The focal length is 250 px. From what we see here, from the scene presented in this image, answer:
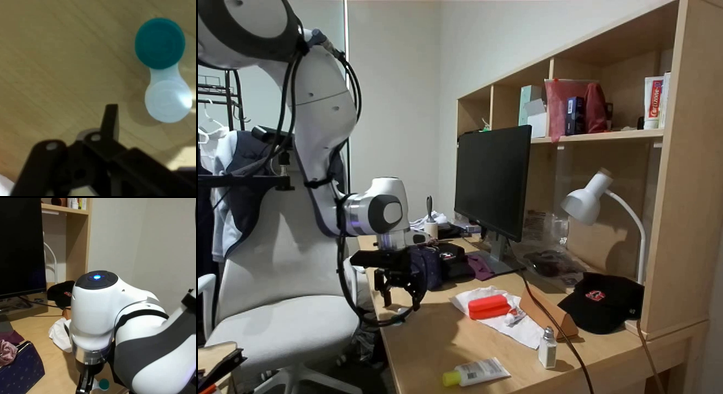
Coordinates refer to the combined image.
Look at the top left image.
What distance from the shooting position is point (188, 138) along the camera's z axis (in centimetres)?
17.3

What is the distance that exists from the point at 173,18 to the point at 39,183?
0.115m

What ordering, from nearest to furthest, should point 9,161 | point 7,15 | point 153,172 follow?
point 153,172
point 7,15
point 9,161

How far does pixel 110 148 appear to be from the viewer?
108 millimetres

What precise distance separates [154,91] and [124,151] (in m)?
0.061

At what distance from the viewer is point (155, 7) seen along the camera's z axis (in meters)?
0.145

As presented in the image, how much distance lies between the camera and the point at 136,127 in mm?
180

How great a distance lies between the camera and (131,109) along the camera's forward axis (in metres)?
0.175

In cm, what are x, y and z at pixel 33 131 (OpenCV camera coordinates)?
(-4.8, 2.6, 20.4)

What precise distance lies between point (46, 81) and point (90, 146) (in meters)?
0.086

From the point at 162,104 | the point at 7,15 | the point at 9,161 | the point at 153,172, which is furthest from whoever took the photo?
the point at 9,161

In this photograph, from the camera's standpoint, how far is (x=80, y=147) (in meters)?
0.116

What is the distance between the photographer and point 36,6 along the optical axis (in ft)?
0.539

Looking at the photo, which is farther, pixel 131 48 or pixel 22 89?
pixel 22 89

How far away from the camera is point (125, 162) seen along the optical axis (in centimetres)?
9.1

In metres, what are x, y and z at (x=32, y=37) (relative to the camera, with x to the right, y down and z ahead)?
(-0.042, -0.040, 0.173)

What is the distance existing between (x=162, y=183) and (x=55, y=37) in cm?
12.3

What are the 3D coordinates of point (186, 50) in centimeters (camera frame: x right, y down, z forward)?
(5.5, -3.0, 15.0)

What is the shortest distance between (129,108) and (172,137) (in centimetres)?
3.8

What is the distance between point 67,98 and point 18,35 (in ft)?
0.172

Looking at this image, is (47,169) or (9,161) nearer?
(47,169)

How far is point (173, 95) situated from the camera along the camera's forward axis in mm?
146
